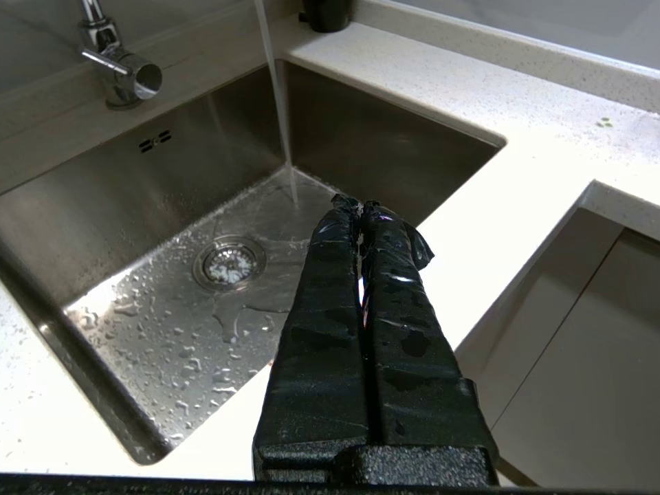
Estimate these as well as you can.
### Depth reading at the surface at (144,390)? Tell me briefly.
In camera coordinates, the surface at (144,390) has a depth of 54.8 centimeters.

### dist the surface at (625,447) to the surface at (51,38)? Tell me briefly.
The Euclidean distance from the surface at (625,447) to the surface at (51,38) measures 100.5 centimeters.

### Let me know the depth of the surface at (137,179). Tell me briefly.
In camera coordinates, the surface at (137,179) has a depth of 62.9 centimeters.

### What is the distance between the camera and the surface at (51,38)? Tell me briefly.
The camera sees the surface at (51,38) at a depth of 56.0 centimeters.

